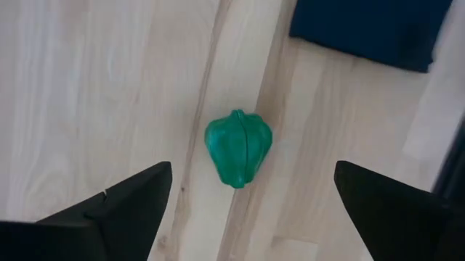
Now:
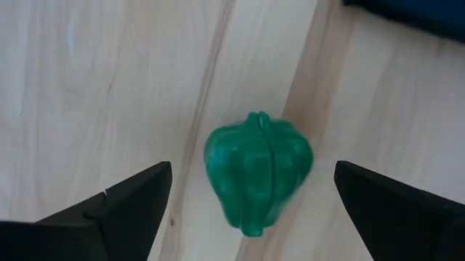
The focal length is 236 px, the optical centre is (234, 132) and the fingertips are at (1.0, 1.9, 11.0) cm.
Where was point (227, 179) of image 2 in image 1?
[220, 152]
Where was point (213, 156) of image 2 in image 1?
[211, 137]
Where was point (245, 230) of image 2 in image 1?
[234, 183]
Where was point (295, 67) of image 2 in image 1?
[261, 78]
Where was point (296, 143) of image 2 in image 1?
[261, 128]
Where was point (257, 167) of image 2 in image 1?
[237, 143]
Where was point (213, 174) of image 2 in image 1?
[211, 149]
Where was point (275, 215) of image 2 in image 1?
[252, 173]
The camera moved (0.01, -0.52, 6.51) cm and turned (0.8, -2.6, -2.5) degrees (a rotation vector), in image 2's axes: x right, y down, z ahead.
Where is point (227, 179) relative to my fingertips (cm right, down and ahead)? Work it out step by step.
In image 1: (220, 152)
Lens distortion: small
Corrected for the turn = (220, 152) rotated by (-0.8, 2.6, 2.5) degrees = (230, 155)
Parallax in y = 155 - 179 = -24 px
Pixels from centre = 155 - 132 = 23 px
Depth = (focal length × move down - pixels from centre × move ahead) / parallax = (236 × (-0.52) - 23 × 6.51) / (-24) = (-122.72 - 149.73) / (-24) = -272.45 / (-24) = 11.4 cm
Right of the camera = (x - centre x) × depth / focal length = (227 - 234) × 11.4 / 236 = -0.3 cm
Down from the camera = (y - centre y) × depth / focal length = (179 - 132) × 11.4 / 236 = 2.3 cm
Offset = (right, down, depth) - fingertips = (-0.3, 2.3, 11.4) - (1.0, 1.9, 11.0) = (-1.3, 0.4, 0.4) cm
If I closed now, would that point be between the fingertips? yes
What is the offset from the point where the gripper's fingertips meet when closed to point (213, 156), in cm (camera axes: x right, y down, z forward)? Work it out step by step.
In image 1: (211, 137)
Lens distortion: small
Corrected for the turn = (211, 137) rotated by (-0.8, 2.6, 2.5) degrees = (221, 140)
Parallax in y = 140 - 156 = -16 px
Pixels from centre = 140 - 132 = 8 px
Depth = (focal length × move down - pixels from centre × move ahead) / parallax = (236 × (-0.52) - 8 × 6.51) / (-16) = (-122.72 - 52.08) / (-16) = -174.8 / (-16) = 10.9 cm
Right of the camera = (x - centre x) × depth / focal length = (213 - 234) × 10.9 / 236 = -1.0 cm
Down from the camera = (y - centre y) × depth / focal length = (156 - 132) × 10.9 / 236 = 1.1 cm
Offset = (right, down, depth) - fingertips = (-1.0, 1.1, 10.9) - (1.0, 1.9, 11.0) = (-2.0, -0.8, -0.1) cm
If I closed now, would that point be between the fingertips? yes
